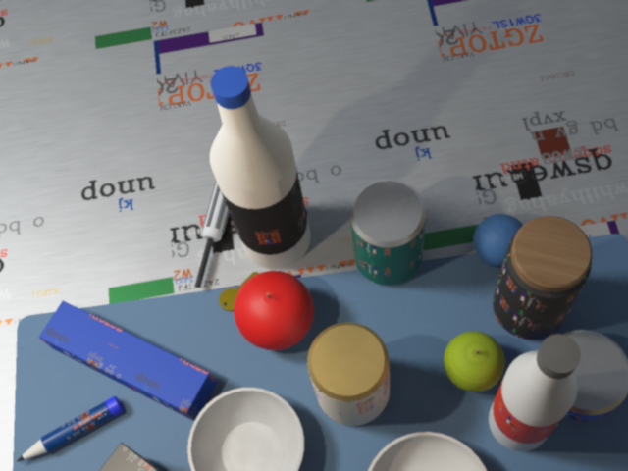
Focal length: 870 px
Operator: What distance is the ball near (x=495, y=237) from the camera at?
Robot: 34.5 inches
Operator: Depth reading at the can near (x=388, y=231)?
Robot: 32.6 inches
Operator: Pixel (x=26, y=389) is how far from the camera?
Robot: 35.8 inches
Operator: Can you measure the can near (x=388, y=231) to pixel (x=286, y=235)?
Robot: 4.3 inches
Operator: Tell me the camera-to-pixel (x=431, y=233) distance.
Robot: 37.2 inches
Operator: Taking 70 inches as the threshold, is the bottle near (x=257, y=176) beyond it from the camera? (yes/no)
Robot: No
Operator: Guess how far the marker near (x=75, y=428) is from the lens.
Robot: 34.2 inches
